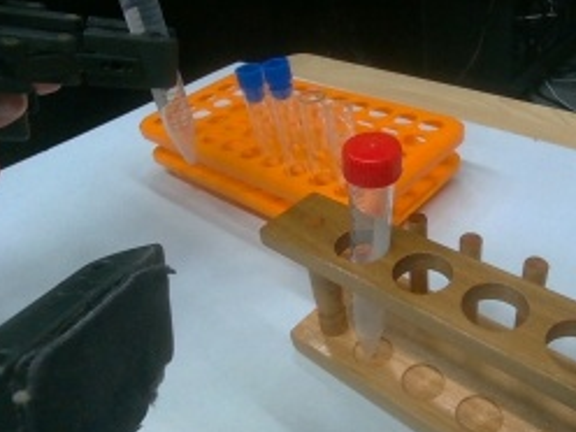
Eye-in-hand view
Query: Find the depth of the wooden rack seen at (500, 342).
Result: I'd say 150 millimeters.
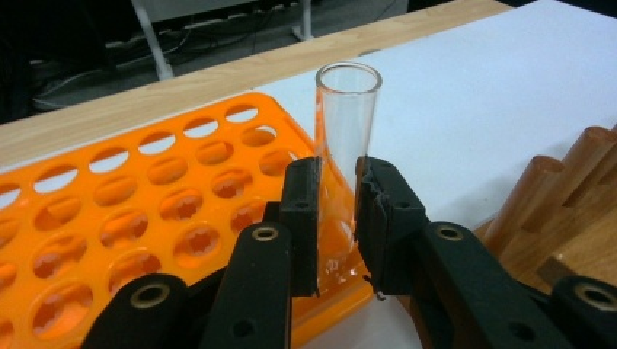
Query: Find the depth of the orange rack seen at (147, 218).
Result: I'd say 125 millimeters.
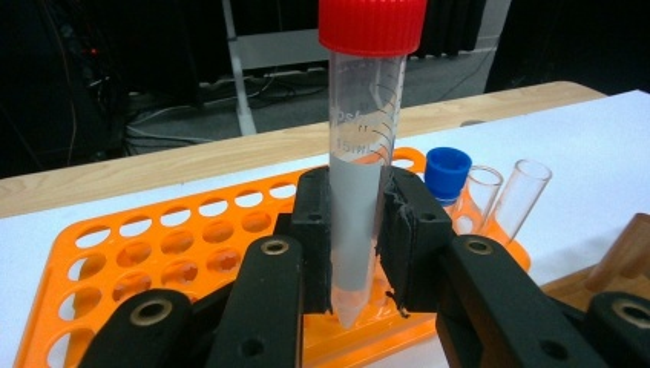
Query: Find the depth of the orange rack seen at (154, 253).
Result: I'd say 179 millimeters.
